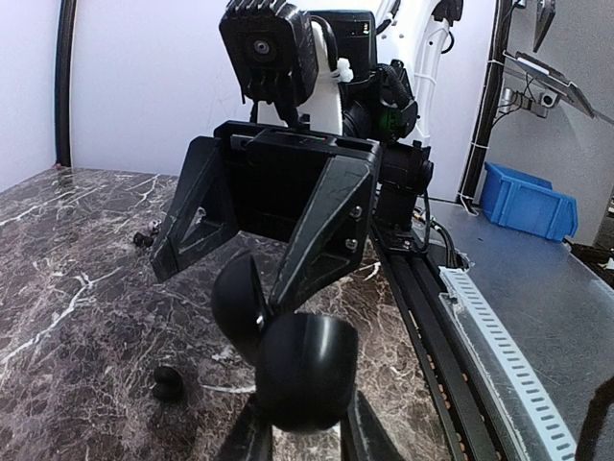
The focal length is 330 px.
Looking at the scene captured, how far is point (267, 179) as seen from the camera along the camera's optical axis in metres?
0.186

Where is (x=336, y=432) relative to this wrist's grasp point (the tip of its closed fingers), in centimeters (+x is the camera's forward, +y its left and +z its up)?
(10.3, -2.3, -8.3)

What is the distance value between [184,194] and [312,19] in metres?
0.103

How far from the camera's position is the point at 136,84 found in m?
0.635

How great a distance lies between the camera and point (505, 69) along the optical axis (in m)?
0.649

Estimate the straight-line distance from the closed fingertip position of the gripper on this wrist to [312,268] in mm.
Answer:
76

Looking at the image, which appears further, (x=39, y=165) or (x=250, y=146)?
(x=39, y=165)

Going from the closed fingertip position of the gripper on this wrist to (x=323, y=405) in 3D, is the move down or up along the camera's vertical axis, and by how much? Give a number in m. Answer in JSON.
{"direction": "up", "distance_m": 0.018}

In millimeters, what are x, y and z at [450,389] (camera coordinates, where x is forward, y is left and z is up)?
(237, -128, -133)

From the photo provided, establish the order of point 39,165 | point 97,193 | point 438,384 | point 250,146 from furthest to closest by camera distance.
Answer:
1. point 39,165
2. point 97,193
3. point 438,384
4. point 250,146

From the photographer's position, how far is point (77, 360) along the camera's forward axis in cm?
20.7

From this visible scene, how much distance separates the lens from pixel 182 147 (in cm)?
69.8

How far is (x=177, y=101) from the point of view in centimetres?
65.3

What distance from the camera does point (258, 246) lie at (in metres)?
0.424

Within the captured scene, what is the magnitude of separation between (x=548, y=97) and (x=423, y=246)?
62.7 centimetres

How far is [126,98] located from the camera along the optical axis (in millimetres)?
649

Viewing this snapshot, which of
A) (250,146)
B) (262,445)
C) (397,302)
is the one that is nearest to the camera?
(262,445)

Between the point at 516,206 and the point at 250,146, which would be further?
the point at 516,206

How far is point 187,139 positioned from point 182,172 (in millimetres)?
584

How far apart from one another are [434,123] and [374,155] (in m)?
0.614

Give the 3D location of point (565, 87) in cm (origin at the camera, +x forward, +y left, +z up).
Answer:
(49.6, -57.1, 30.8)

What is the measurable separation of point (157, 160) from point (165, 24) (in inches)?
12.48

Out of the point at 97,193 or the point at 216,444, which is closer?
the point at 216,444

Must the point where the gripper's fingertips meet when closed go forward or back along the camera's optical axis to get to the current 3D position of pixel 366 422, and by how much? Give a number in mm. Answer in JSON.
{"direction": "back", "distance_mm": 22}

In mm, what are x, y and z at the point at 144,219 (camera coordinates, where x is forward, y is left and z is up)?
(448, 227, 18)

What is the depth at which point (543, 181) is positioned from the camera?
2.260 feet

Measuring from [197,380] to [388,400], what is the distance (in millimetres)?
146
